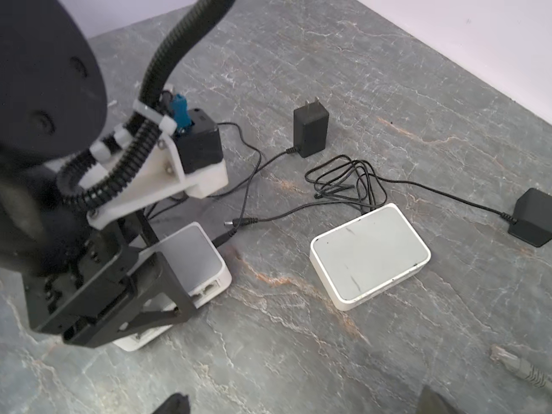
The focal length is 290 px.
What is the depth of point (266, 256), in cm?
29.4
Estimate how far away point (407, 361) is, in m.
0.253
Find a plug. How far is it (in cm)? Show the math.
Location: (312, 116)
Edges: (294, 128), (327, 128)
Apparent size = 327 − 294 = 33 px
Actual size ≈ 3.9 cm
Depth = focal length × actual size / apparent size = 290 × 3.9 / 33 = 34.3 cm
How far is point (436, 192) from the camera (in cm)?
34.0
